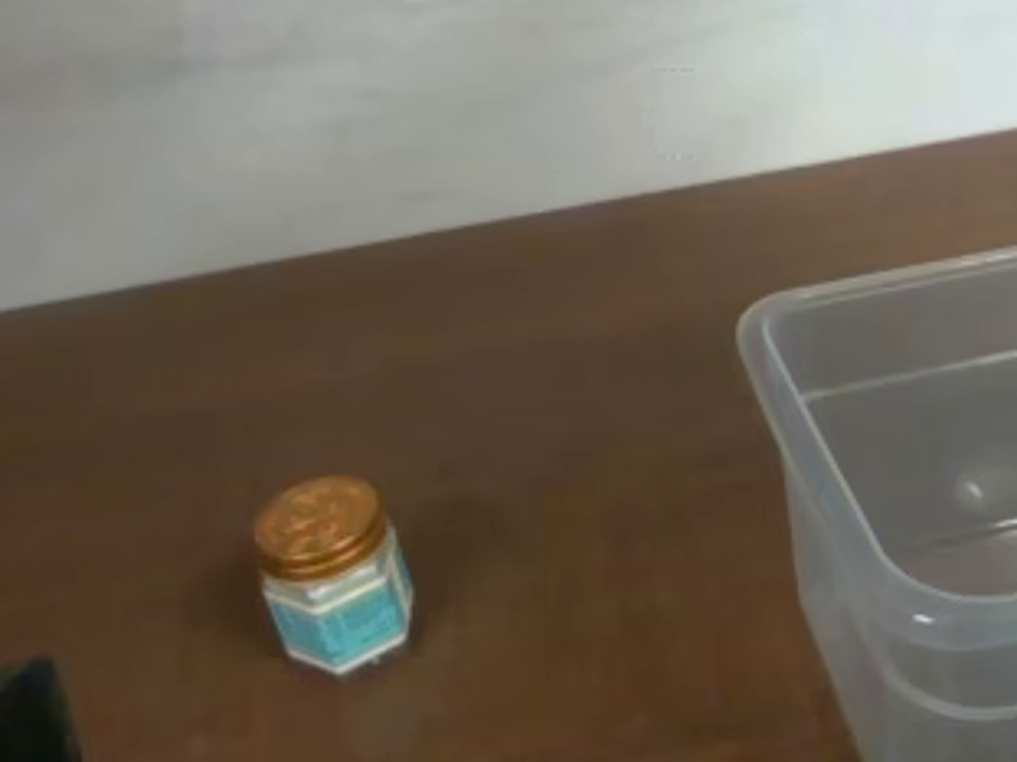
> If the jar must end up exactly halfway across the photo, which way does it travel, right or left?
right
> Suppose you stand behind the camera facing the same way. Which shoulder, right or left, is the jar closer to?
left
